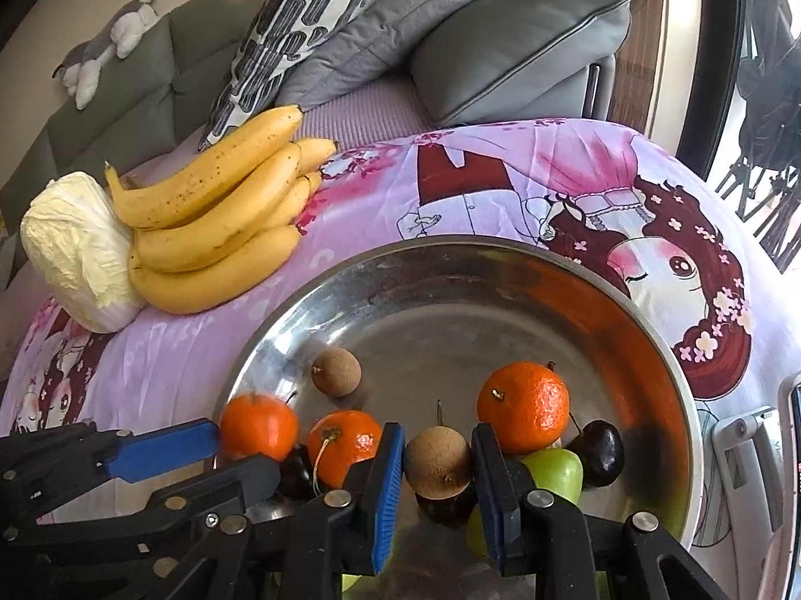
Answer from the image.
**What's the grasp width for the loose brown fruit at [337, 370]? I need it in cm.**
roughly 2.8 cm

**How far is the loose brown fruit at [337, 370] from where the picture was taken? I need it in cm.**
roughly 17.1 cm

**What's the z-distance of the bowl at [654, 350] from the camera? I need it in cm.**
roughly 14.4 cm

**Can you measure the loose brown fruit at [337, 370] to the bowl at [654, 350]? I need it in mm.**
roughly 158 mm

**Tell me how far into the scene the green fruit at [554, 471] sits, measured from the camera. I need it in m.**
roughly 0.122 m

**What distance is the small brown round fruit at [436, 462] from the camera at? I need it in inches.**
roughly 4.2 in

